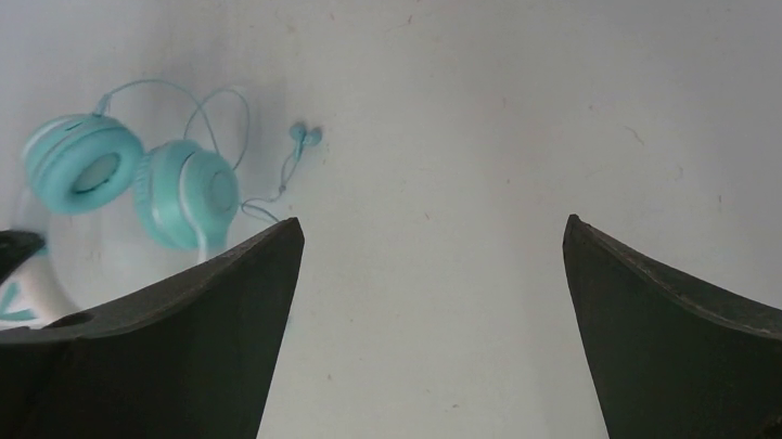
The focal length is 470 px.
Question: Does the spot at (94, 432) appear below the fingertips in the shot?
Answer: yes

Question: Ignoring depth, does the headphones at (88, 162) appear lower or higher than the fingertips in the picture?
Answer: higher

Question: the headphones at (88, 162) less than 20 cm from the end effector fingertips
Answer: no

